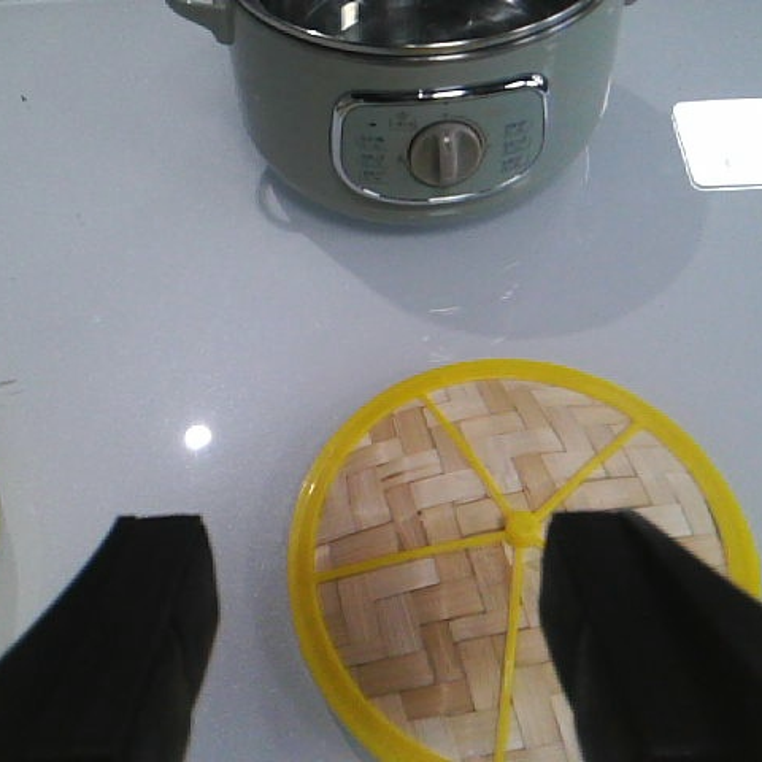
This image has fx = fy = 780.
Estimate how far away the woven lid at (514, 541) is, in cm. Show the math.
Physical size ~ 21.9 cm
Edge pixels: (335, 709), (655, 410)
Size in pixels = sqrt((655 - 335)**2 + (709 - 410)**2) = 438 px
Distance from the camera = focal length * physical size / size in pixels = 780 * 21.9 / 438 = 39.0 cm
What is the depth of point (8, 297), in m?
0.51
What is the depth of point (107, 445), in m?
0.44
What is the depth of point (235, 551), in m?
0.41
